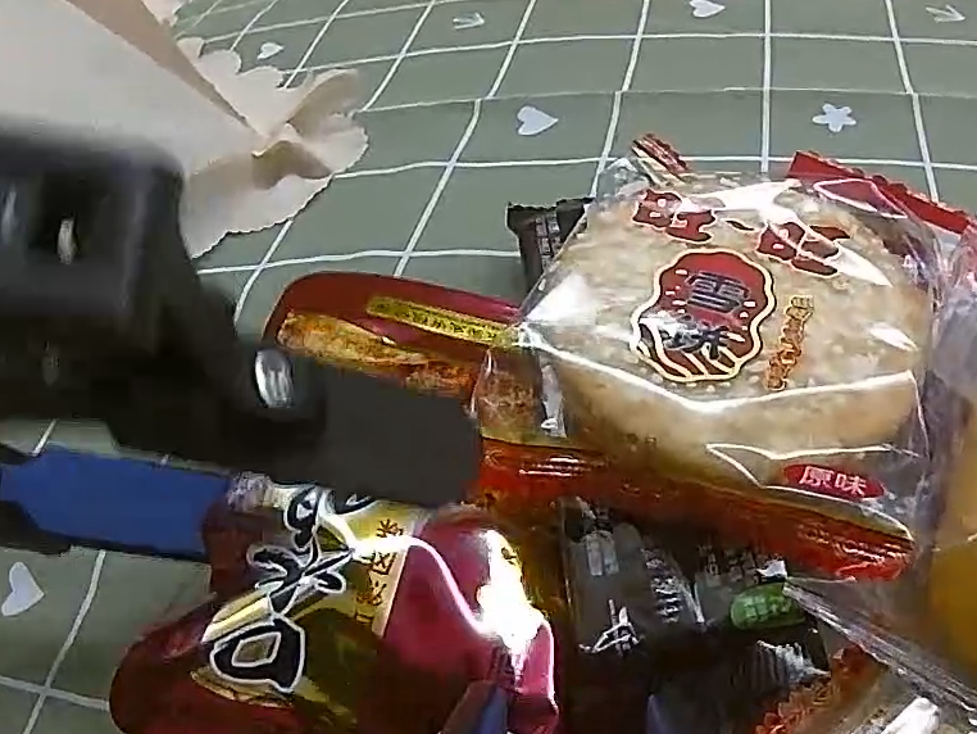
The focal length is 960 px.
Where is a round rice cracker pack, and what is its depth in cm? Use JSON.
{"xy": [743, 338], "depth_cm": 17.3}
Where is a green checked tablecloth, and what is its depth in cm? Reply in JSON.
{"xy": [819, 42], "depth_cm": 32.1}
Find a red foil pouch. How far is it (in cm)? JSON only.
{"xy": [332, 633], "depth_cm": 16.5}
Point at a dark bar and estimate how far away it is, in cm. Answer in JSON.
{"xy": [666, 594], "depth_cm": 16.4}
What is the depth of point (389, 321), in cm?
20.2
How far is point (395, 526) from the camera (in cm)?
17.4
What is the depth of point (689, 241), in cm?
18.7
